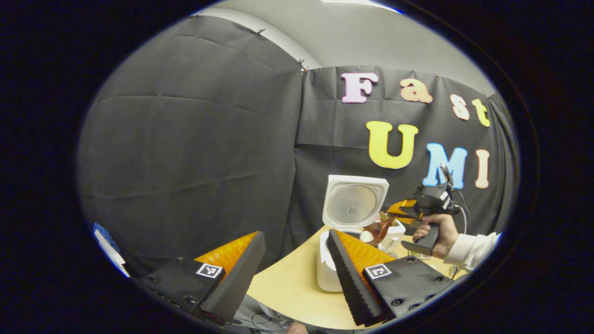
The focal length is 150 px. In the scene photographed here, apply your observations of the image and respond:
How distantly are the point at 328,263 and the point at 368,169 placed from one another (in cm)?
76.6

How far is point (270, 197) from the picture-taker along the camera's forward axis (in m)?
0.967

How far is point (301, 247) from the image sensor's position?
657 mm

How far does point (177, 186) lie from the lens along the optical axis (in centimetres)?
44.8

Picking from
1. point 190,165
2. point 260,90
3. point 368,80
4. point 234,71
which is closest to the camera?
point 190,165

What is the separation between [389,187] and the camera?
33.49 inches

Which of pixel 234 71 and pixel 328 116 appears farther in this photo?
pixel 328 116

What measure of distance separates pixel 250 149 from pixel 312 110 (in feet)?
2.164

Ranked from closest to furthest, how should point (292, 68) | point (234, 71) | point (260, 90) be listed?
point (234, 71)
point (260, 90)
point (292, 68)

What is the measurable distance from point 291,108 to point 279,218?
973 millimetres

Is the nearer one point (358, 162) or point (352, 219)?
point (352, 219)

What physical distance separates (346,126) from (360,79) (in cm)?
51.7

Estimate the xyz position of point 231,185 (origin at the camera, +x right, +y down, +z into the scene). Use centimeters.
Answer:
(-34.0, 8.8, 70.4)

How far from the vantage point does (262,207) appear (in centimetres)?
90.3

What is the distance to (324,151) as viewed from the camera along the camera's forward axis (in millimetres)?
1072

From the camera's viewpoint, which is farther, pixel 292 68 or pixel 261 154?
pixel 292 68

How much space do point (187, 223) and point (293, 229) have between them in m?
0.873

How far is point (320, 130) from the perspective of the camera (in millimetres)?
1085

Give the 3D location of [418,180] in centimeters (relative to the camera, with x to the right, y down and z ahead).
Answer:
(79.7, 7.5, 74.2)

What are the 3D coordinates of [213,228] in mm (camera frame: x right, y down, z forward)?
(-423, 332, 603)

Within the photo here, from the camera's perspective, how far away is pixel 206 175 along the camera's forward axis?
22.53 inches

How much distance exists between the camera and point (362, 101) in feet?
3.046

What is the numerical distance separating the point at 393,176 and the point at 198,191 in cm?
111.1
